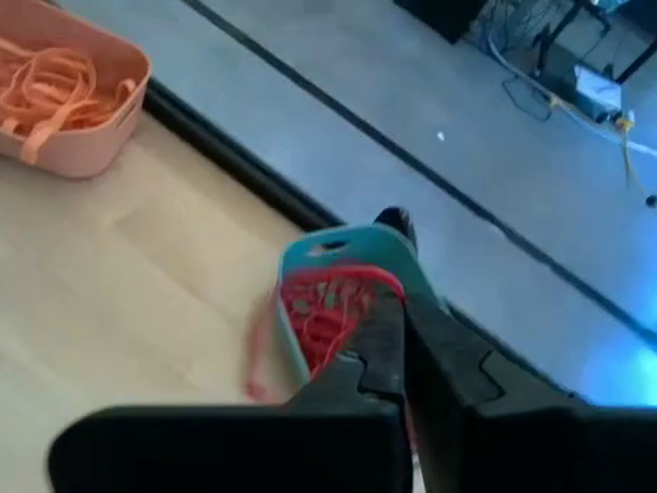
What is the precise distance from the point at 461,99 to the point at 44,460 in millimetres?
2269

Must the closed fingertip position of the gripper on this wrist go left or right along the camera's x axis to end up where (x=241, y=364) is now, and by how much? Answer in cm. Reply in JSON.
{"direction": "left", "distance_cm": 7.5}

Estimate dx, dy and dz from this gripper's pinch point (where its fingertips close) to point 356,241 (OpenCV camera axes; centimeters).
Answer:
(0.4, -2.2, 22.2)

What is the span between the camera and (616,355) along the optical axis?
1626 millimetres

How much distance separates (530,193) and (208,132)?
6.204 ft

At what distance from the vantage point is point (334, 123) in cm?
175.5

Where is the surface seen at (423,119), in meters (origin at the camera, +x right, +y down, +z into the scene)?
(0.429, -0.569, 1.981)

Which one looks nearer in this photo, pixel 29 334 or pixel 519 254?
pixel 29 334

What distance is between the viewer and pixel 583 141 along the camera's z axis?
7.815ft

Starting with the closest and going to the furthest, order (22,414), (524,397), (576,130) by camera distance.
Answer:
(524,397), (22,414), (576,130)

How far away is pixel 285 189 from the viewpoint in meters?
0.374

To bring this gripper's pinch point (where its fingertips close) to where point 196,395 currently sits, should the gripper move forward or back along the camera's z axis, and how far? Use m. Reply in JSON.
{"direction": "forward", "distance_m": 0.174}

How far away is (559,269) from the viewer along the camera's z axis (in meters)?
1.760

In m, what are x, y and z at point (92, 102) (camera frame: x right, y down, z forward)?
(-0.168, -0.103, 0.325)

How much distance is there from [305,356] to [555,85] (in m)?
2.783

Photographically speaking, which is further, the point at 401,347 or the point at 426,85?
the point at 426,85

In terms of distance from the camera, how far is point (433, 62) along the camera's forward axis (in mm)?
2283

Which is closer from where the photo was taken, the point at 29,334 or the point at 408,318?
the point at 408,318

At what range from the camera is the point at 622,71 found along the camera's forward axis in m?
2.796

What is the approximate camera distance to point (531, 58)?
256.0 centimetres

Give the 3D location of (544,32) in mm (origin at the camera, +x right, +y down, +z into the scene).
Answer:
(1290, -1281, 2575)

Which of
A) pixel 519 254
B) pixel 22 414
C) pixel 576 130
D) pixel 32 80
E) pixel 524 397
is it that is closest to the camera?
pixel 524 397

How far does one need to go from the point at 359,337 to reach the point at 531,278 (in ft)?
5.868

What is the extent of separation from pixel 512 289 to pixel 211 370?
5.025 ft

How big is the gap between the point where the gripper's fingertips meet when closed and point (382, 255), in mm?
232

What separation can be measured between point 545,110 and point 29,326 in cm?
269.1

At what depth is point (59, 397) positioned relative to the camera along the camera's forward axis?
25.9cm
